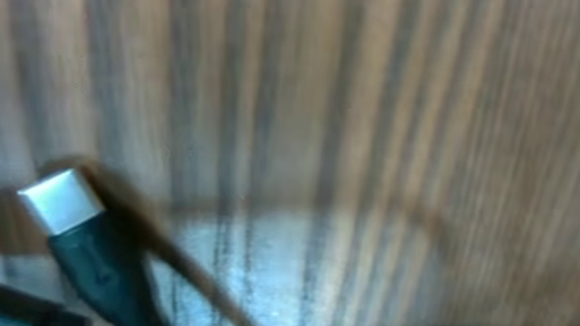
distance camera to pixel [325, 263]: 9.3 cm
pixel [561, 30] depth value: 7.6 cm
nearer the camera, the silver plug or pixel [393, 325]: the silver plug
